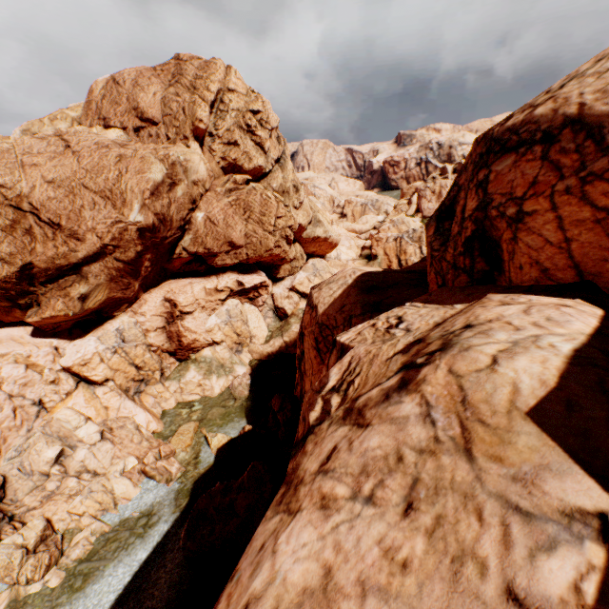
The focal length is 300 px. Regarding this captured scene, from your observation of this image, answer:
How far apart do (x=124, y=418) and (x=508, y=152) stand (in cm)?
3164

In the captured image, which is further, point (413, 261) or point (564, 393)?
point (413, 261)

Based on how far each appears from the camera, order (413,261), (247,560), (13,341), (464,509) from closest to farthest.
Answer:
(464,509) → (247,560) → (13,341) → (413,261)

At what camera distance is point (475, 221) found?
10.5m

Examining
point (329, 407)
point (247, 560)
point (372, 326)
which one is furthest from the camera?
point (372, 326)

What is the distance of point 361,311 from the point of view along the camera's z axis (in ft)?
58.7

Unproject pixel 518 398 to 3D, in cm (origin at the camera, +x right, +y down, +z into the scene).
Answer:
(325, 143, 464)

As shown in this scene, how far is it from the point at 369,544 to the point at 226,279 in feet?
113

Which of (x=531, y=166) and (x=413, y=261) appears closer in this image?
(x=531, y=166)

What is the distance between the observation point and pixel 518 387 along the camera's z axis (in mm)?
4762

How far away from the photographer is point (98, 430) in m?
23.6

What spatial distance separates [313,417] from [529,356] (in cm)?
471

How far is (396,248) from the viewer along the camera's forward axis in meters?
47.4

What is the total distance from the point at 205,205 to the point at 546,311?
33.3m

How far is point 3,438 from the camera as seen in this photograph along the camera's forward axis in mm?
22609

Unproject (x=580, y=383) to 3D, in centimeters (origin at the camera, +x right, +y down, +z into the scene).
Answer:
(398, 113, 438)

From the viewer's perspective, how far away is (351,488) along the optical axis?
4.86 meters

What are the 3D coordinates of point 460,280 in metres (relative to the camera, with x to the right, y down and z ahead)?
(5.79, -0.90, 11.34)

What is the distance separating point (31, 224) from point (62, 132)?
27.5 ft

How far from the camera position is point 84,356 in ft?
88.0

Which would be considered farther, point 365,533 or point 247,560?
point 247,560

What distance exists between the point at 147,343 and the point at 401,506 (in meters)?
32.1

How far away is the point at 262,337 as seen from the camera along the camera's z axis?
40.9 metres
